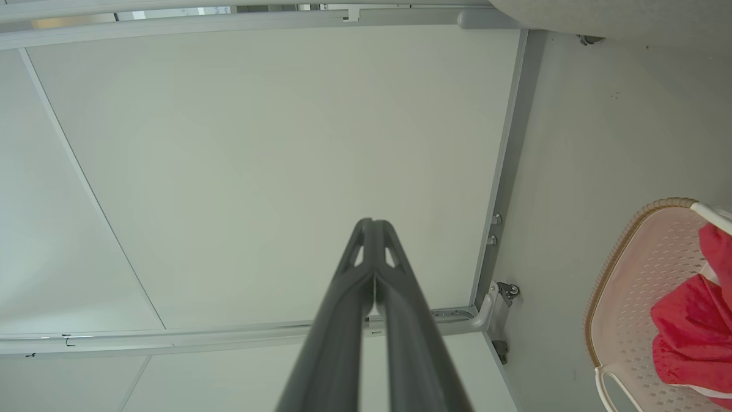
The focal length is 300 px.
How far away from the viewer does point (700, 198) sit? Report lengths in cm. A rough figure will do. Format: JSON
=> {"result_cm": 42}
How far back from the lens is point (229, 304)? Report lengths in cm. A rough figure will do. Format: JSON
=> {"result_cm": 109}
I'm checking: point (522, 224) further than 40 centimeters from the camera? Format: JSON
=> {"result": true}
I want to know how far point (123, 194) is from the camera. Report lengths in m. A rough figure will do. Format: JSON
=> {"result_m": 0.86}
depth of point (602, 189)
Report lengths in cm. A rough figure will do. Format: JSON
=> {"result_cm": 61}
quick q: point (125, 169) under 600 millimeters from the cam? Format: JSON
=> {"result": false}
